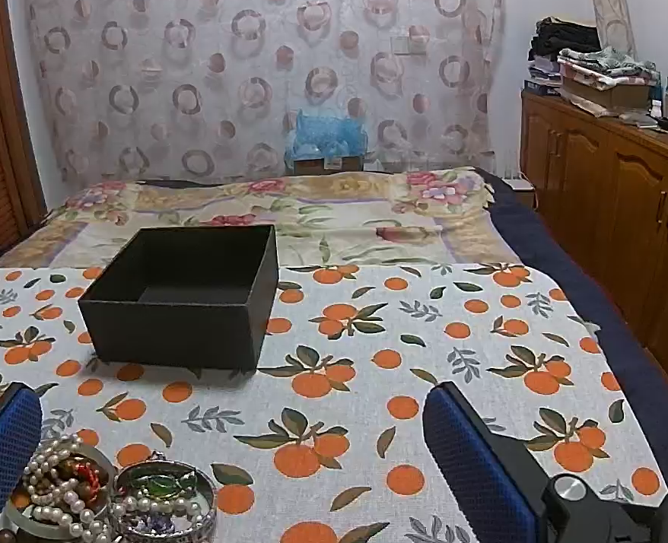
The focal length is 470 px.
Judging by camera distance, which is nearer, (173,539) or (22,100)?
(173,539)

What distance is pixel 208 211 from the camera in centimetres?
137.5

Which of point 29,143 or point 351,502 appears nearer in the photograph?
point 351,502

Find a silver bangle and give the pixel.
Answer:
(164, 506)

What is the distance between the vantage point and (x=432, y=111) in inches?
82.22

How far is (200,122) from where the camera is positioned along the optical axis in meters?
2.084

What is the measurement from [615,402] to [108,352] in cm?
37.4

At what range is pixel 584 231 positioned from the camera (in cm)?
168.0

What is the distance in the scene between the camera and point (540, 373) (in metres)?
0.311

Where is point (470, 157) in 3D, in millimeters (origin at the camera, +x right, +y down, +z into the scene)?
(681, -537, 2175)

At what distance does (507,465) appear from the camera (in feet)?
0.263

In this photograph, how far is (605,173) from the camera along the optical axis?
58.56 inches

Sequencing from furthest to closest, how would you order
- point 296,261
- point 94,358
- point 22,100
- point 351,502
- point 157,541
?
point 22,100 → point 296,261 → point 94,358 → point 351,502 → point 157,541

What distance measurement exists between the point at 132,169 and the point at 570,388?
227.7 cm

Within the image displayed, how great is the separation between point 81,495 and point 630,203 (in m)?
1.662

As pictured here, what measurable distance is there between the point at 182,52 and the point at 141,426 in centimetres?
206.9

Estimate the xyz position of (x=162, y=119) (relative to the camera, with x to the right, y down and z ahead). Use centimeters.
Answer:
(-80.3, -73.9, 205.9)

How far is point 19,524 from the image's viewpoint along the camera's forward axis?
0.175m
